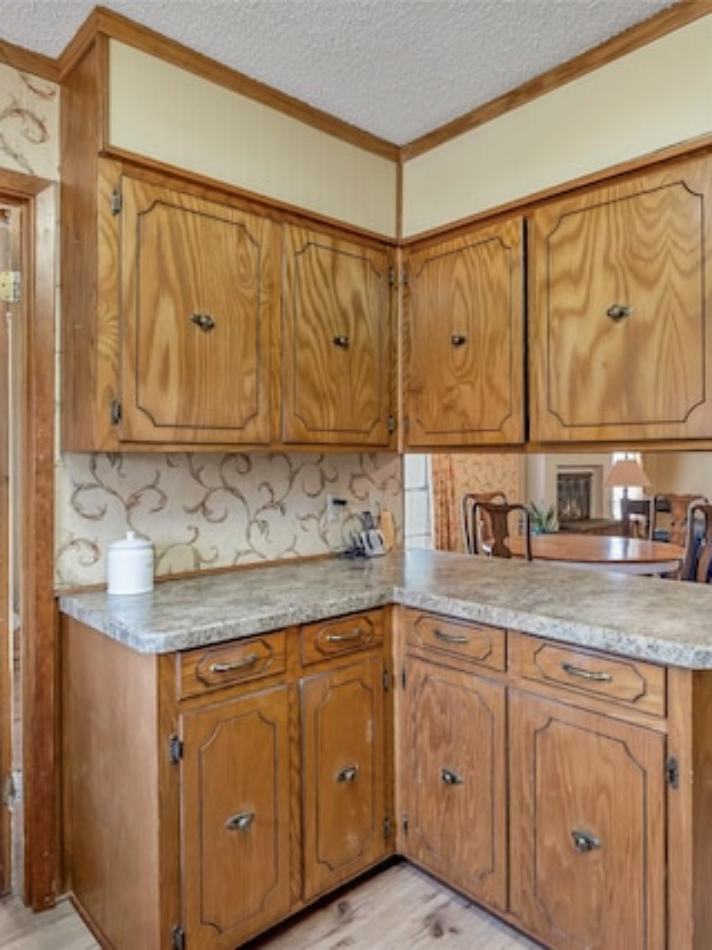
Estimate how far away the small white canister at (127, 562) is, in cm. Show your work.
Opposite edges: (130, 529), (130, 595)
Physical size: about 19.1 cm
Apparent size = 595 - 529 = 66 px
Focal length: about 670 px
Depth = focal length * physical size / apparent size = 670 * 19.1 / 66 = 193.9 cm
